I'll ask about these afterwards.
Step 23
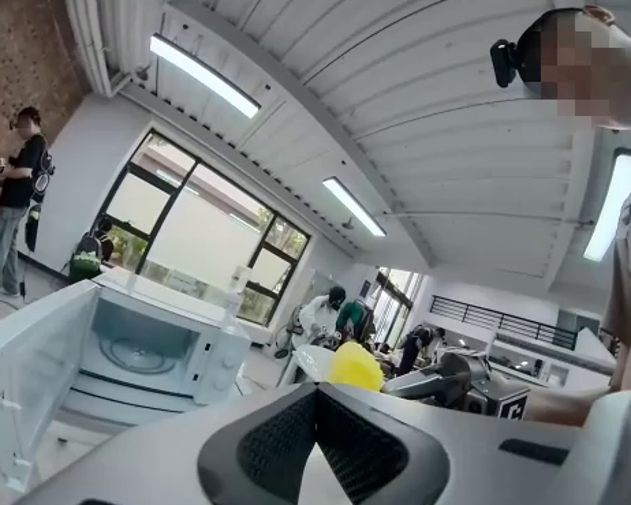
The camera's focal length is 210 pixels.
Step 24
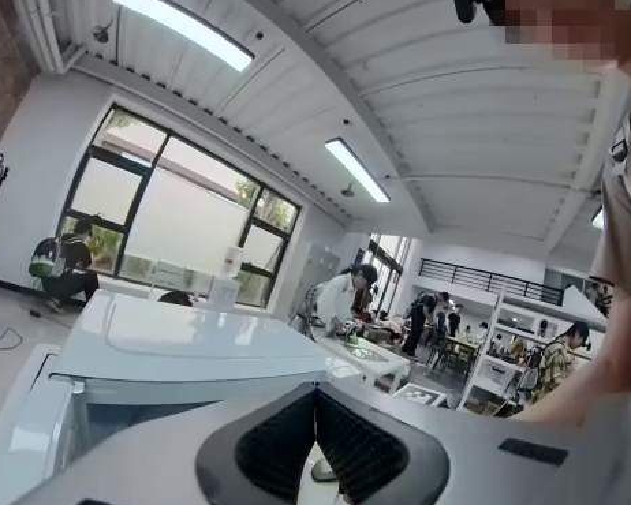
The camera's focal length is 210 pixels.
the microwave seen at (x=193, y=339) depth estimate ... 0.3 metres
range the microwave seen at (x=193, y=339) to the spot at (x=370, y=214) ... 4.3 metres
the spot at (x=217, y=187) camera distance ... 3.1 metres
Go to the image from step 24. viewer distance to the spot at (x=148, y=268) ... 2.5 metres
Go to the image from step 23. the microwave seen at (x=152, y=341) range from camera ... 0.6 metres
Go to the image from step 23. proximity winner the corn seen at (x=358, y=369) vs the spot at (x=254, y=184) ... The corn seen at (x=358, y=369)
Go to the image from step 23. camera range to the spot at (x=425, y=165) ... 1.9 metres
